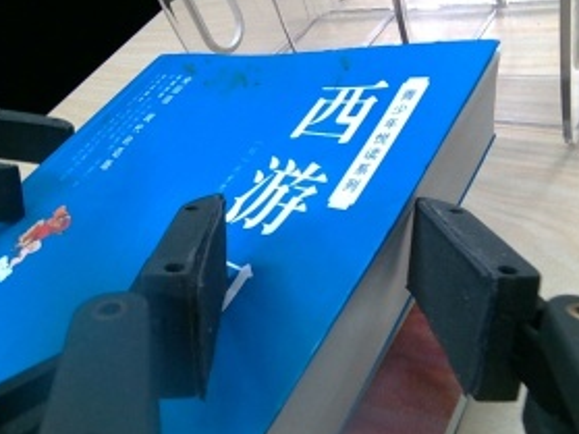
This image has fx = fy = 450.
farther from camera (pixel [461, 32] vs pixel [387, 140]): Pixel [461, 32]
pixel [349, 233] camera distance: 9.8 cm
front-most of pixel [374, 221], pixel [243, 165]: Pixel [374, 221]
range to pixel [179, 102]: 19.2 cm
